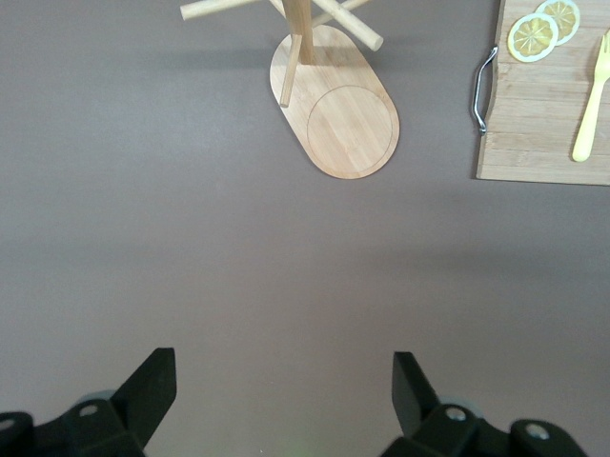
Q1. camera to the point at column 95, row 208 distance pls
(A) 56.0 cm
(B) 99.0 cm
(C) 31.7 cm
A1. A

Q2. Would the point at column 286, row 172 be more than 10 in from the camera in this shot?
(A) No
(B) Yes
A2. B

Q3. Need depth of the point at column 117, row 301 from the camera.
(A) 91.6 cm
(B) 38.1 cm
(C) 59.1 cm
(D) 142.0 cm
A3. C

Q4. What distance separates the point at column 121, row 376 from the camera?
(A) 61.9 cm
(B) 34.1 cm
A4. A

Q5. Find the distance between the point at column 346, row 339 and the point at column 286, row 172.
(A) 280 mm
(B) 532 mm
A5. A

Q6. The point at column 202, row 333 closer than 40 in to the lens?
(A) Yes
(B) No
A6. A

